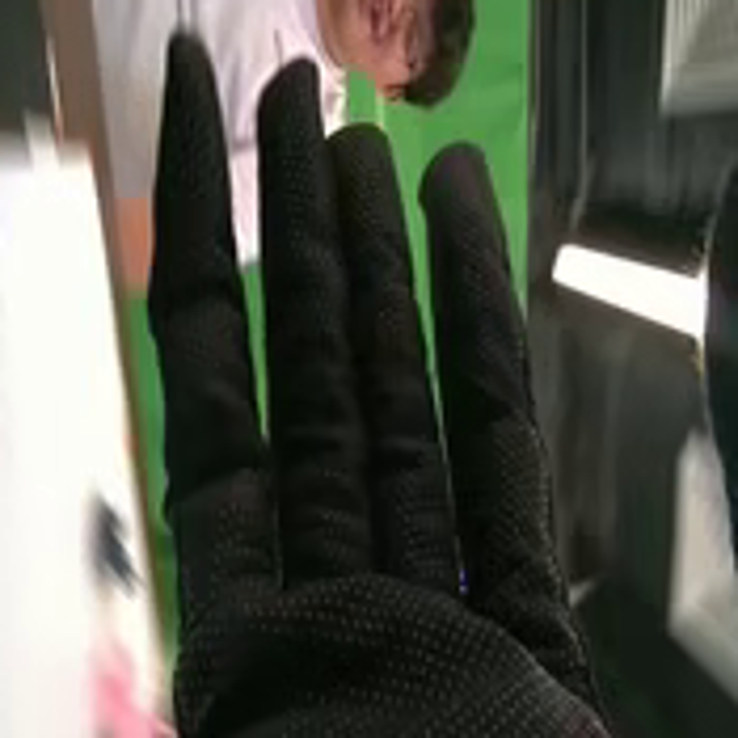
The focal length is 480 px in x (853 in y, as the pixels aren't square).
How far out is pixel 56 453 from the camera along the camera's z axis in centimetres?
28.7

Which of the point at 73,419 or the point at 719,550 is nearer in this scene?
the point at 73,419

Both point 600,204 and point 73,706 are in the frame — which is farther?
point 600,204

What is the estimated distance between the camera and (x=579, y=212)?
2400mm

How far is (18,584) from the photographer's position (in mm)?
236

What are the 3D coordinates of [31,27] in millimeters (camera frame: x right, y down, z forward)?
(-219, -125, 304)

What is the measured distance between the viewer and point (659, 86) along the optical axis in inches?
79.14

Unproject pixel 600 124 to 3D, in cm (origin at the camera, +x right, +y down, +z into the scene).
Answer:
(107.7, -63.9, 226.4)

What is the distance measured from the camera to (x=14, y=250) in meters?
0.258

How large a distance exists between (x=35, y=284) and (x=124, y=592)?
164mm

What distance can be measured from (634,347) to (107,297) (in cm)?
219.4

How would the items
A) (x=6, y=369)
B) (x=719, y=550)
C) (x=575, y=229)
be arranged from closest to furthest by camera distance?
1. (x=6, y=369)
2. (x=719, y=550)
3. (x=575, y=229)

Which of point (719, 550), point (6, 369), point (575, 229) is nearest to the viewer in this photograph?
point (6, 369)

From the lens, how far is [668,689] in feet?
6.933

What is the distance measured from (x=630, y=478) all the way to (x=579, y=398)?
333 millimetres

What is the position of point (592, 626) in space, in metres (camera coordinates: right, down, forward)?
(1.164, 0.757, 2.487)

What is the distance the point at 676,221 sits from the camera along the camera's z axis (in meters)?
1.974

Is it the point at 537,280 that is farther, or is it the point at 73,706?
the point at 537,280

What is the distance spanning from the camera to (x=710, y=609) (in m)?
1.864

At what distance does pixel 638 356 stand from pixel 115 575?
219.8 centimetres

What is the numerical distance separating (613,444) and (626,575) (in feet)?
1.141

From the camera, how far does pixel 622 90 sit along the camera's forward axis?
2164mm

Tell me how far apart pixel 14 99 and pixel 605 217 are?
2415mm
